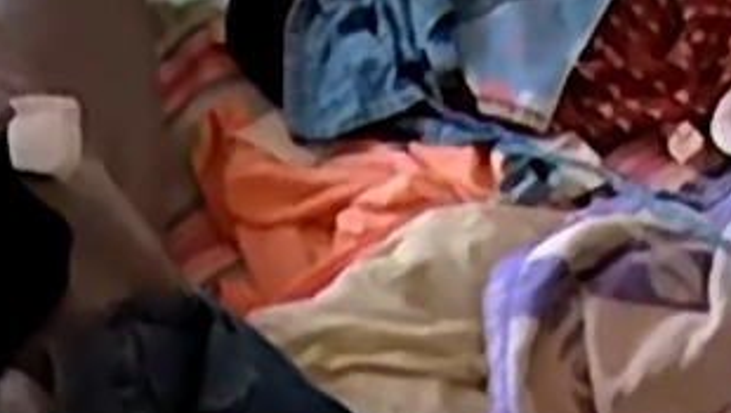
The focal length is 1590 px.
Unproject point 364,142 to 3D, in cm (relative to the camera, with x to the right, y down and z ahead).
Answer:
(-0.1, -5.0, 126.3)

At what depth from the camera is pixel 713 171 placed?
1.232m

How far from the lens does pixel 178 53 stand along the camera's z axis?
140.7 centimetres

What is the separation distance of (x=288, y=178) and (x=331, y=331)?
8.38 inches

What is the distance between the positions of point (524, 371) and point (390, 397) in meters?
0.087

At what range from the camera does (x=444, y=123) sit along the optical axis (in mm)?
1244

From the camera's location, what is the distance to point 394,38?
1.290 meters

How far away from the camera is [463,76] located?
4.201 ft

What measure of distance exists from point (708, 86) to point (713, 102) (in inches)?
0.66

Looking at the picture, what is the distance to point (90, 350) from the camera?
86.7 centimetres

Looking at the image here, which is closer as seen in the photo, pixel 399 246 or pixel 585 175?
pixel 399 246

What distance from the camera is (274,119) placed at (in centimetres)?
129.1

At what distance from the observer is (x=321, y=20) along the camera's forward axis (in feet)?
4.380

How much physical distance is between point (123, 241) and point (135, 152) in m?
0.311

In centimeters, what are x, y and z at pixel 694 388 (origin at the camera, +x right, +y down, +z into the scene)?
(20.9, 11.5, 100.5)

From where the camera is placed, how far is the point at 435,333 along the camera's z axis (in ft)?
3.367

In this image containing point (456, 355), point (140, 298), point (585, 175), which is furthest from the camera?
point (585, 175)

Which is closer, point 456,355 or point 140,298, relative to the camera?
point 140,298

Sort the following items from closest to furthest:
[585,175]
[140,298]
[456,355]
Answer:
[140,298]
[456,355]
[585,175]

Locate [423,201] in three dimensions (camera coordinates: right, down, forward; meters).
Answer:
(0.040, -0.003, 1.101)

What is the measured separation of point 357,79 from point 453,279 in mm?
294

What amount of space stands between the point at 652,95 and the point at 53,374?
0.614m
